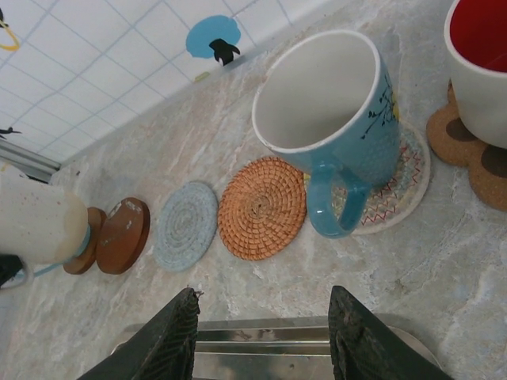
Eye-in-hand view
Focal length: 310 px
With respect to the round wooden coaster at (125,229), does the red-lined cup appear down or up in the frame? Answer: Up
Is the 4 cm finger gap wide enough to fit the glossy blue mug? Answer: Nope
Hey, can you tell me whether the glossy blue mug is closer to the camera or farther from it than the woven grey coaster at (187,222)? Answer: Closer
